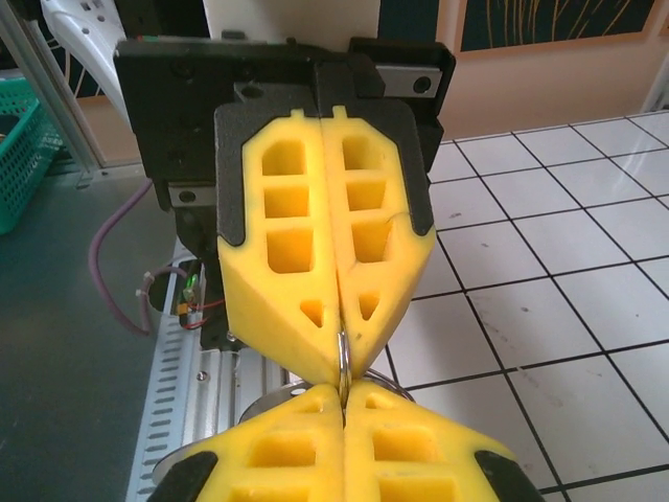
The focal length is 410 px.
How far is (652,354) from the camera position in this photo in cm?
38.3

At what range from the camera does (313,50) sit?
4.77 inches

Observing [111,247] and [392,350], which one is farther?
[111,247]

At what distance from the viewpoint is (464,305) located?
0.44m

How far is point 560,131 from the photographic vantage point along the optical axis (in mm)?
673

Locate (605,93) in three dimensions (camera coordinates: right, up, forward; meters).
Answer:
(0.489, 0.291, 0.735)

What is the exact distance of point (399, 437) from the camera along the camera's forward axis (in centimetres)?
7.0

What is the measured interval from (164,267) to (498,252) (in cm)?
40.2

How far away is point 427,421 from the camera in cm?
7.2

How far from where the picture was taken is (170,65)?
10.8cm

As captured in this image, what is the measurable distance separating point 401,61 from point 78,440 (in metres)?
0.41

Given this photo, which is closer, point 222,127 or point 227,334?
point 222,127

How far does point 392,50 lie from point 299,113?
1.88 inches

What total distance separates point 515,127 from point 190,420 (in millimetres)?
706

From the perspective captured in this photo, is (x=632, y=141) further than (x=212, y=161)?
Yes

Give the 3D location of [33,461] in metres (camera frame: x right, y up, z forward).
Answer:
(-0.257, -0.177, 0.351)

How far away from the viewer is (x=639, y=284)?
0.44 meters

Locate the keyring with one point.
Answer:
(342, 361)
